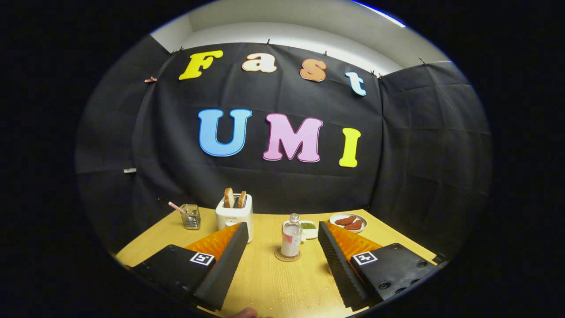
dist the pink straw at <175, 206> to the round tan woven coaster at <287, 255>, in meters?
approximately 0.444 meters

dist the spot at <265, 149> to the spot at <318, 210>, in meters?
approximately 0.577 meters

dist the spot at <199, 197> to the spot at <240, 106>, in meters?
approximately 0.652 meters

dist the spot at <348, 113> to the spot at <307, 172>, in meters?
approximately 0.603 meters

